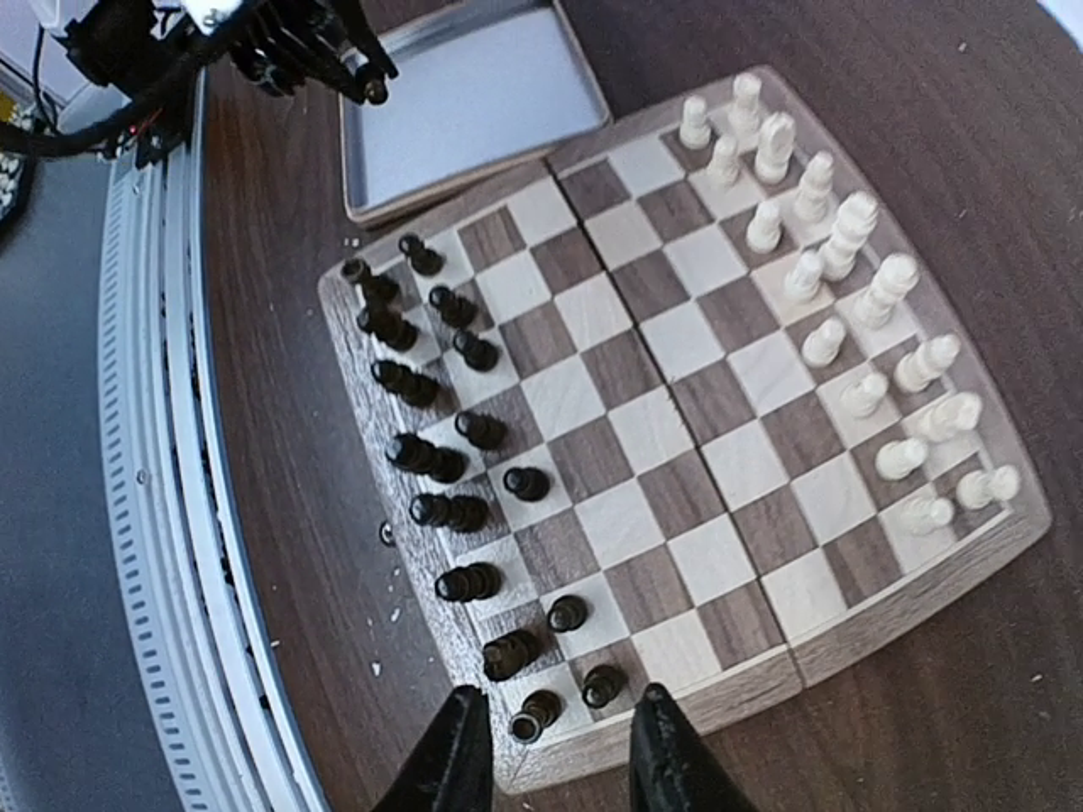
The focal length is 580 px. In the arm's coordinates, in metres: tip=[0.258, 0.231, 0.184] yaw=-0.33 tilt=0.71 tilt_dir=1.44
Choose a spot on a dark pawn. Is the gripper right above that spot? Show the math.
Dark pawn: at (483, 430)
Going straight down, the gripper lands at: (619, 624)
Gap right in the picture ≈ -0.053 m
Gap up in the picture ≈ 0.082 m
Picture right, in the arm's axes = (cos(yaw), sin(yaw)) = (cos(-0.33), sin(-0.33)) = (0.946, -0.324)
Picture up, in the arm's axes = (-sin(yaw), cos(yaw)) = (0.324, 0.946)
Move = gap right × picture right + gap up × picture up = -0.053 × (0.946, -0.324) + 0.082 × (0.324, 0.946) = (-0.024, 0.095) m
New position = tip + move = (0.258, 0.231) + (-0.024, 0.095) = (0.234, 0.326) m
Length of the move = √((-0.024)² + 0.095²) = 0.098 m
Lined up (within 0.02 m)? 0.098 ≥ 0.02, so no
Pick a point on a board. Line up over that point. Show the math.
Board: at (735, 545)
Going straight down, the gripper lands at: (619, 624)
Gap right in the picture ≈ 0.050 m
Gap up in the picture ≈ 0.031 m
Picture right, in the arm's axes = (cos(yaw), sin(yaw)) = (cos(-0.33), sin(-0.33)) = (0.946, -0.324)
Picture up, in the arm's axes = (-sin(yaw), cos(yaw)) = (0.324, 0.946)
Move = gap right × picture right + gap up × picture up = 0.050 × (0.946, -0.324) + 0.031 × (0.324, 0.946) = (0.057, 0.013) m
New position = tip + move = (0.258, 0.231) + (0.057, 0.013) = (0.315, 0.244) m
Length of the move = √(0.057² + 0.013²) = 0.058 m
Lined up already (within 0.02 m)? 0.058 ≥ 0.02, so no
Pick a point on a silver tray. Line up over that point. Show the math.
Silver tray: at (494, 85)
Going straight down, the gripper lands at: (619, 624)
Gap right in the picture ≈ -0.062 m
Gap up in the picture ≈ 0.321 m
Picture right, in the arm's axes = (cos(yaw), sin(yaw)) = (cos(-0.33), sin(-0.33)) = (0.946, -0.324)
Picture up, in the arm's axes = (-sin(yaw), cos(yaw)) = (0.324, 0.946)
Move = gap right × picture right + gap up × picture up = -0.062 × (0.946, -0.324) + 0.321 × (0.324, 0.946) = (0.045, 0.324) m
New position = tip + move = (0.258, 0.231) + (0.045, 0.324) = (0.303, 0.555) m
Length of the move = √(0.045² + 0.324²) = 0.327 m
Lined up already (within 0.02 m)? 0.327 ≥ 0.02, so no
